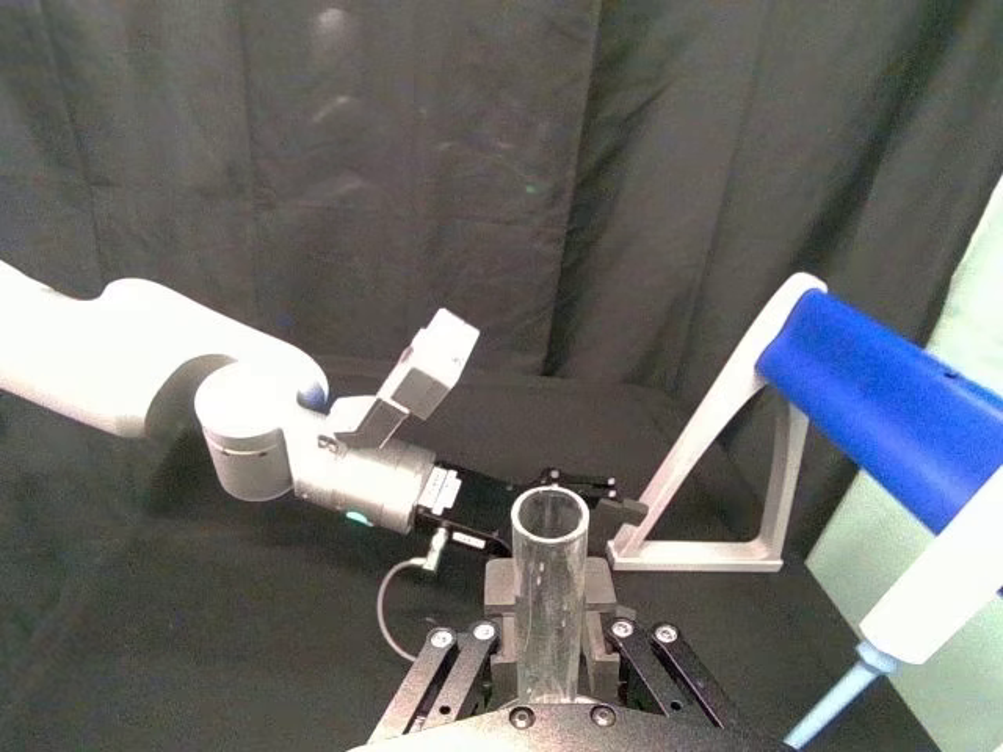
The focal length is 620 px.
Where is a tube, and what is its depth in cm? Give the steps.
Location: (549, 513)
Edges: (516, 594), (583, 594)
Apparent size = 583 - 516 = 67 px
True size: about 1.7 cm
Depth = focal length * true size / apparent size = 620 * 1.7 / 67 = 15.7 cm
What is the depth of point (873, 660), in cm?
28.8
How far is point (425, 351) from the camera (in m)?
0.292
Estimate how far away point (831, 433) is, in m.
0.378
